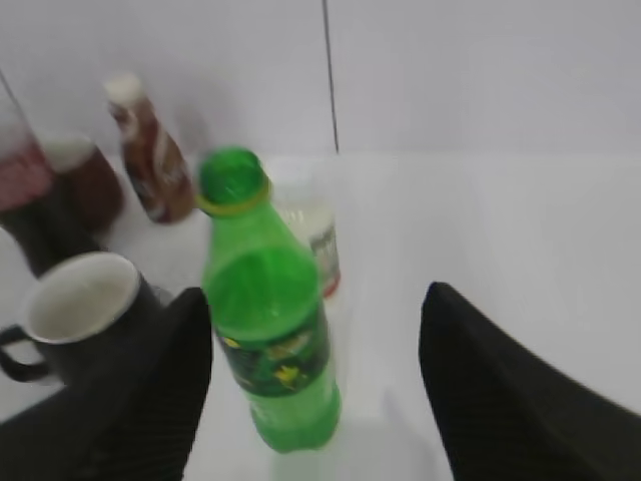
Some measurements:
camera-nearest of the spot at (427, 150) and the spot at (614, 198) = spot at (614, 198)
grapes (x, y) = can't see any grapes
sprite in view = yes
